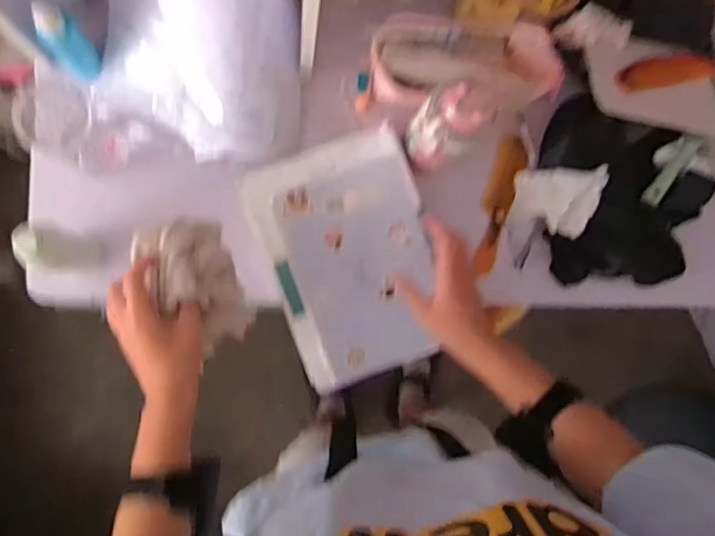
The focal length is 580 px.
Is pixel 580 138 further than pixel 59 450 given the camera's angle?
No

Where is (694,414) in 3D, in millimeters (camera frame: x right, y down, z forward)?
(816, 356, 1409)

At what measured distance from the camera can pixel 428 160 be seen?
2.244 ft

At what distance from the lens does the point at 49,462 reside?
143.0 centimetres

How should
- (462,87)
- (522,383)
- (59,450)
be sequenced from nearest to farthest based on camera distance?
(522,383), (462,87), (59,450)

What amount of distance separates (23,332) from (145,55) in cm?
93.8

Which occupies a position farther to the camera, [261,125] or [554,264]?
[554,264]

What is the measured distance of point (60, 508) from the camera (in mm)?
1437

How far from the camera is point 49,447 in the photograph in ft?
4.68

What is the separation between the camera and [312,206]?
0.72 m

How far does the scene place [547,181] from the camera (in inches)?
30.76

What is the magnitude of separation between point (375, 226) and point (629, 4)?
1.544 feet

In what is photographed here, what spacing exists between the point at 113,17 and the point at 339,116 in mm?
307

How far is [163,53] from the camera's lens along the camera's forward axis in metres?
0.72

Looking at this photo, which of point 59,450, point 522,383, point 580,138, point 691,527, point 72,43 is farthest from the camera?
point 59,450

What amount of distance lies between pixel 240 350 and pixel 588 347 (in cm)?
91.6

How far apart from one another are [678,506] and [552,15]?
0.61 meters

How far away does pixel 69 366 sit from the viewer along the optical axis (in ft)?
4.78

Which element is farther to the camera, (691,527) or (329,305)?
(329,305)

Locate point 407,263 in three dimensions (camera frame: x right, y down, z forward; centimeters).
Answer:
(6.3, -0.6, 73.2)

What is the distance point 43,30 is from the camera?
2.108ft

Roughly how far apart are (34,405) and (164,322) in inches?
42.90

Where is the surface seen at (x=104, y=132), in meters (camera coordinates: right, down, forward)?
(-0.290, -0.155, 0.665)
